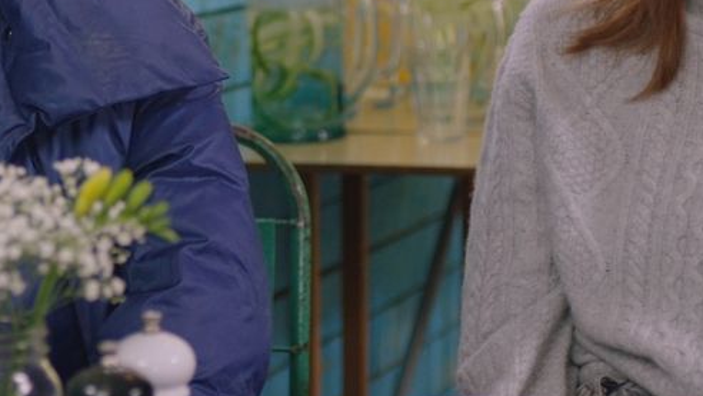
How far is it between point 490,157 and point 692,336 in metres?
0.31

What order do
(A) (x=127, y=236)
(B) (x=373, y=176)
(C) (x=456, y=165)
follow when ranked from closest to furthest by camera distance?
(A) (x=127, y=236), (C) (x=456, y=165), (B) (x=373, y=176)

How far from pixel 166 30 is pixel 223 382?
1.21 ft

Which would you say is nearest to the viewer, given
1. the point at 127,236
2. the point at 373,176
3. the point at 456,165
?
the point at 127,236

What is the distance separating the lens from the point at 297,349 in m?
2.33

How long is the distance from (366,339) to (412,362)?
33 centimetres

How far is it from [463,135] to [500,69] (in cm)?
120

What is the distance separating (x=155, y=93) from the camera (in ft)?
6.45

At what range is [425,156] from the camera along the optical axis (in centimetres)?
322

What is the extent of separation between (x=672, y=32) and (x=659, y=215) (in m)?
0.20

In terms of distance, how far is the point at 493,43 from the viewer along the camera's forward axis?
3.62 m

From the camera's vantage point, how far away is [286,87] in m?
3.36

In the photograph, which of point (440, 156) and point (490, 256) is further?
point (440, 156)

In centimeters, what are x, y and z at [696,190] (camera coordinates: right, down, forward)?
(36, -1, 204)

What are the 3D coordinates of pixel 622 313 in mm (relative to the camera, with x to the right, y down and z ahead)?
(279, 119, 2044)

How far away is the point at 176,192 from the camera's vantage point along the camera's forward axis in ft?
6.59

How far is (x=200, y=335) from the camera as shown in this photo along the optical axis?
1.93 metres

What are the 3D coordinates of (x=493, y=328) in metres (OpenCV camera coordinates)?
(0.15, 0.14, 2.12)

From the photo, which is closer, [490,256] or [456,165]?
[490,256]

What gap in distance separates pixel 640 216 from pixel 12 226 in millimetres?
1006

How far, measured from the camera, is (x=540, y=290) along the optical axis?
2.11 meters

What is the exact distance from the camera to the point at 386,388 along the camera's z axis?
4257 mm

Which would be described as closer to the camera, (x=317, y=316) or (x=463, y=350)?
(x=463, y=350)
